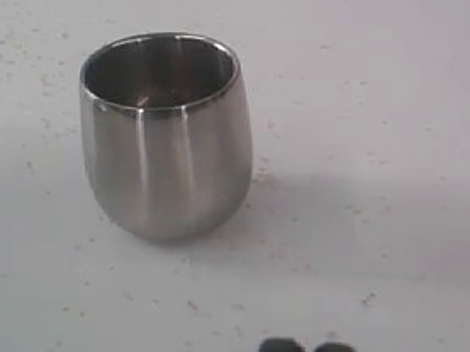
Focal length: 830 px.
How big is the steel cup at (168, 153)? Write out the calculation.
Actual span ≈ 9.8 cm
Opposite edges: (154, 35), (179, 242)
Span in the image = √((179 − 154)² + (242 − 35)²) = 209 px
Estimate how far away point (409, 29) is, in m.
0.563
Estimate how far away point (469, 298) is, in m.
0.361
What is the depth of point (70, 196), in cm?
42.1
